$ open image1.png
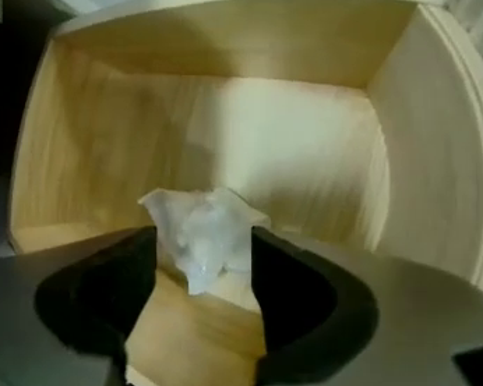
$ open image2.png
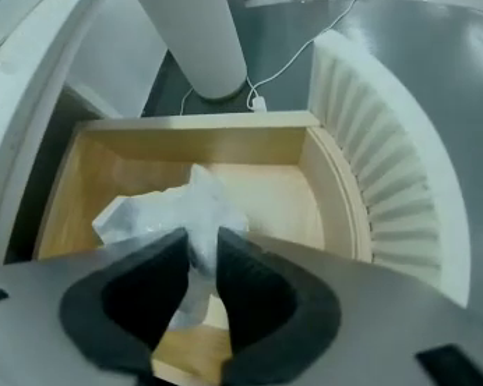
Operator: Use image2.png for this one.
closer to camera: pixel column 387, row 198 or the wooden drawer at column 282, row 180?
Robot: pixel column 387, row 198
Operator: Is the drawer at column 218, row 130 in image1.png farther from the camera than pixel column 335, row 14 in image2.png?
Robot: No
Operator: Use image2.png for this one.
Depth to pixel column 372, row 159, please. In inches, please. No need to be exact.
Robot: 5
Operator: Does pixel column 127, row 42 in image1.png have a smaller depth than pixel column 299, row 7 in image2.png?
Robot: Yes
